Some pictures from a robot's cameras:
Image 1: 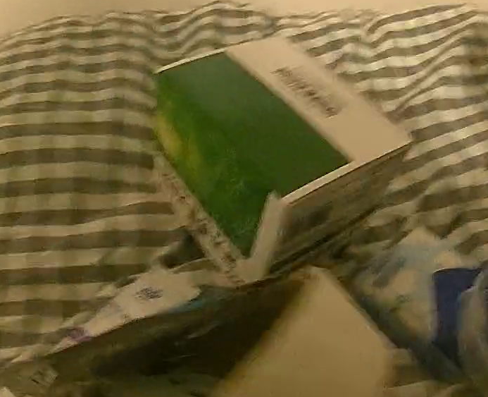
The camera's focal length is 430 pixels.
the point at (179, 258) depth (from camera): 0.21m
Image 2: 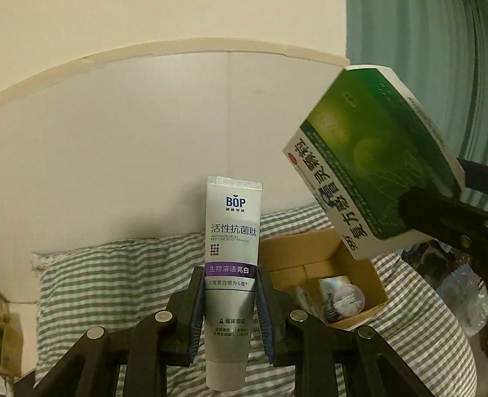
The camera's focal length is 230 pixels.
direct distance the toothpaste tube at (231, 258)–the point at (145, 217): 0.44m
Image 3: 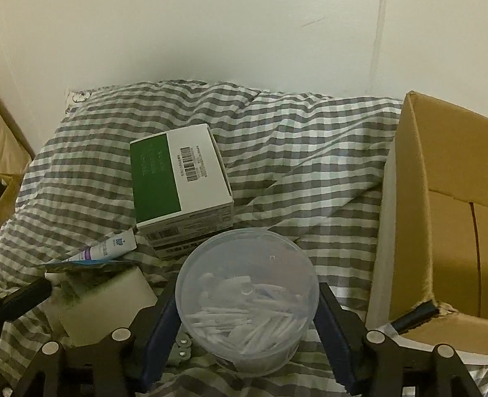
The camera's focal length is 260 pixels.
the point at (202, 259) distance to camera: 0.11m
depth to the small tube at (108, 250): 0.22m
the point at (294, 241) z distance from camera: 0.22m
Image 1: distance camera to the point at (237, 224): 0.17m
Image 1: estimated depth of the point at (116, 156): 0.24m
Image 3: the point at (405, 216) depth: 0.13m
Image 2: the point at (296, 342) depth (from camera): 0.07m
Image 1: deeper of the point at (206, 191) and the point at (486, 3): The point at (486, 3)
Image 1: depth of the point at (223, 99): 0.17m
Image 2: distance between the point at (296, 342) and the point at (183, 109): 0.42m
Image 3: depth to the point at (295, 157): 0.28m
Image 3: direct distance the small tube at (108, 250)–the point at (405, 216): 0.25m
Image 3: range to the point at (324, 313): 0.09m
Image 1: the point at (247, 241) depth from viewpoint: 0.17m
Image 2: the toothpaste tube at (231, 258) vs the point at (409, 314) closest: The toothpaste tube at (231, 258)
